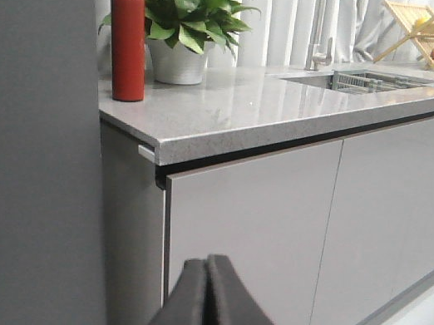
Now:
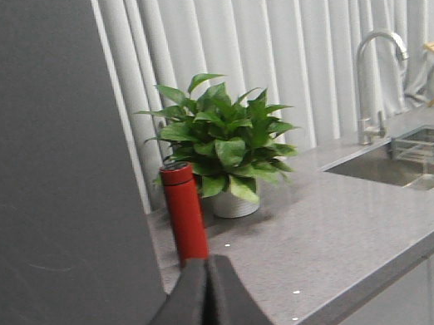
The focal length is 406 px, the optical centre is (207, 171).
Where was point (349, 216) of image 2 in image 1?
[283, 97]
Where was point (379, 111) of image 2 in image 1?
[330, 38]
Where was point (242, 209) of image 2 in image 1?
[184, 76]
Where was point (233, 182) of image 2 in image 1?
[182, 32]
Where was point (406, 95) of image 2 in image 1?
[356, 49]
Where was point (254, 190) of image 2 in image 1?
[201, 47]
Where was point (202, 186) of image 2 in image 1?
[150, 30]
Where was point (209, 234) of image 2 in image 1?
[148, 87]
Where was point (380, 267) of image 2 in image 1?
[301, 119]
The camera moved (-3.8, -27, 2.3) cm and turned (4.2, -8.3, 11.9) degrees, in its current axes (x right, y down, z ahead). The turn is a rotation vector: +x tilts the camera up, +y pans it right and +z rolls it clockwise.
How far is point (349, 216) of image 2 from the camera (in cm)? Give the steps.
Match in image 1: (283, 97)
Lens distortion: small
Corrected for the turn = (283, 97) rotated by (-4.2, 8.3, -11.9) degrees = (330, 105)
Shift in y = 105 - 216 = -111 px
Pixels from centre = 105 - 171 = -66 px
Depth = (focal length * move down - pixels from centre * move ahead) / shift = (406 * (-27) - (-66) * 2.3) / (-111) = (-10962 - (-151.8)) / (-111) = -10810.2 / (-111) = 97.4 cm
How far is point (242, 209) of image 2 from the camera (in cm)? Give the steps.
Match in image 1: (184, 76)
Lens distortion: small
Corrected for the turn = (184, 76) rotated by (-4.2, 8.3, -11.9) degrees = (227, 107)
Shift in y = 107 - 209 = -102 px
Pixels from centre = 107 - 171 = -64 px
Depth = (focal length * move down - pixels from centre * move ahead) / shift = (406 * (-27) - (-64) * 2.3) / (-102) = (-10962 - (-147.2)) / (-102) = -10814.8 / (-102) = 106.0 cm
